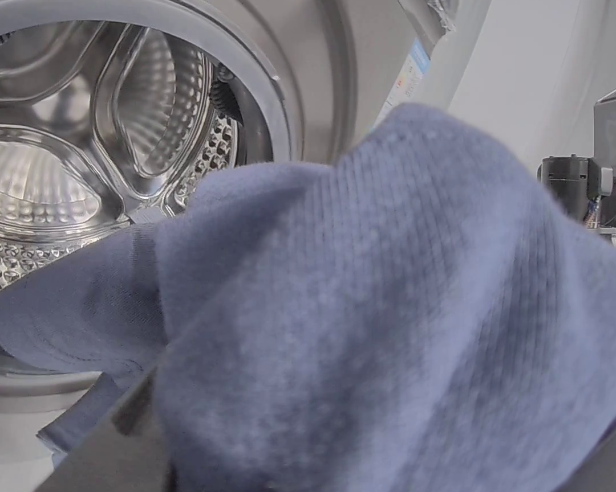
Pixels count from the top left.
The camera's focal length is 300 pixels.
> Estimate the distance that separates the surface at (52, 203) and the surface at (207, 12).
42.2cm
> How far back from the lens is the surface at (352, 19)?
17.5cm
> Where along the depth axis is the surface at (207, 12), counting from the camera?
11.0cm
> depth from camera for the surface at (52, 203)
34.5cm
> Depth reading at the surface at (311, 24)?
16.1cm
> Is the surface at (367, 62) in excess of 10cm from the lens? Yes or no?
Yes
